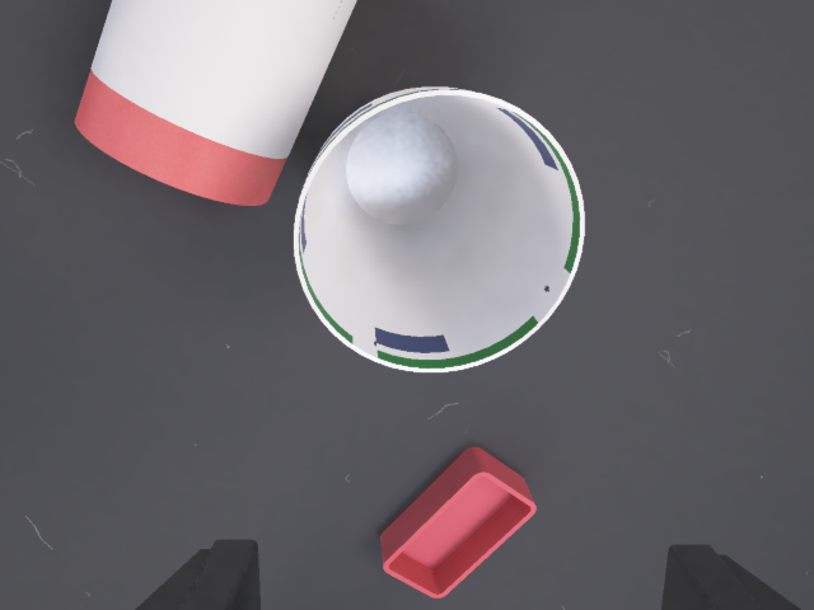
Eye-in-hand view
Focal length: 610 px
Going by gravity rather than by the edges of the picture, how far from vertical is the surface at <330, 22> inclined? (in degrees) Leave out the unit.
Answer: 30
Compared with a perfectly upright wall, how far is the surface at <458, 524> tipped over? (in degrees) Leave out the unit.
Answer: 90
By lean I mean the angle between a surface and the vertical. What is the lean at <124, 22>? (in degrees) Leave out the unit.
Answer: 45
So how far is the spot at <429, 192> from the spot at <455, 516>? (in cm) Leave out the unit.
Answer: 15.2
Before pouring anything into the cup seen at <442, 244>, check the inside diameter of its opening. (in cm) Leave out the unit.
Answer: 6.4
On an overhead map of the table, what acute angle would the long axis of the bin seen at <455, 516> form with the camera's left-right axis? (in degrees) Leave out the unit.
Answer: 49
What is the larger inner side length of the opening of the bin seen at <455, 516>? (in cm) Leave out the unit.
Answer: 6.2
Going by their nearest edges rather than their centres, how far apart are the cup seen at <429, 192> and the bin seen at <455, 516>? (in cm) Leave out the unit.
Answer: 10.0
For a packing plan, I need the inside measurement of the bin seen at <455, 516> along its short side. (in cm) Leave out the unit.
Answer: 3.2
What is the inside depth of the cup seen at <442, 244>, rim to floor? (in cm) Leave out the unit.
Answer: 8.4
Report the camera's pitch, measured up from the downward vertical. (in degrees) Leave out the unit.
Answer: 24
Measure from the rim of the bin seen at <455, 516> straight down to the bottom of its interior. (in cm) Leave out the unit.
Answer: 1.5
